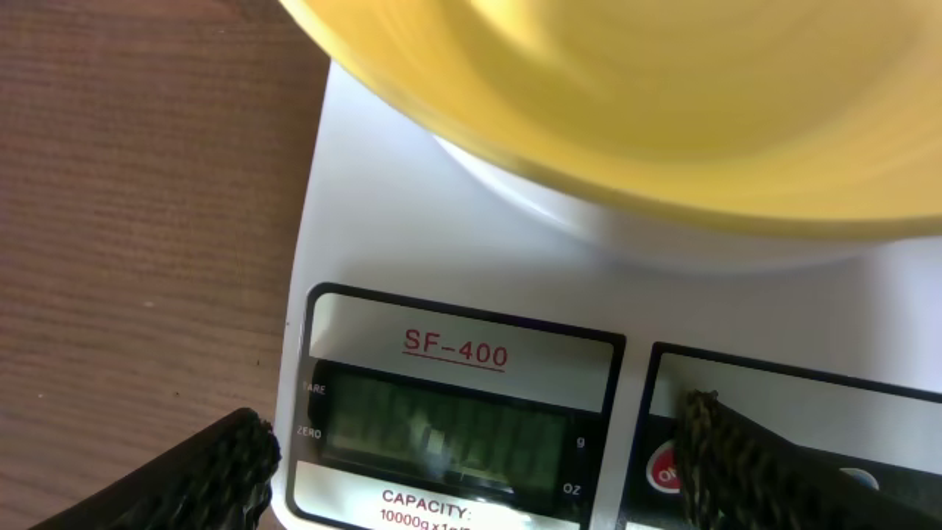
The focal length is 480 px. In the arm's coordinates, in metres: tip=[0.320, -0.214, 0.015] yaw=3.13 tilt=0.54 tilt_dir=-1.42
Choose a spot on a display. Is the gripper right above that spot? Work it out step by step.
Display: at (442, 427)
Where the gripper would land: (473, 426)
Error right in the picture ≈ -0.007 m
Error up in the picture ≈ 0.000 m
Picture right, in the arm's axes = (cos(yaw), sin(yaw)) = (cos(3.13), sin(3.13)) = (-1.000, 0.012)
Picture up, in the arm's axes = (-sin(yaw), cos(yaw)) = (-0.012, -1.000)
Move = error right × picture right + error up × picture up = -0.007 × (-1.000, 0.012) + 0.000 × (-0.012, -1.000) = (0.007, 0.000) m
New position = tip + move = (0.320, -0.214) + (0.007, 0.000) = (0.327, -0.214) m
Length of the move = √(0.007² + 0.000²) = 0.007 m
Lined up (within 0.02 m)? 0.007 < 0.02, so yes
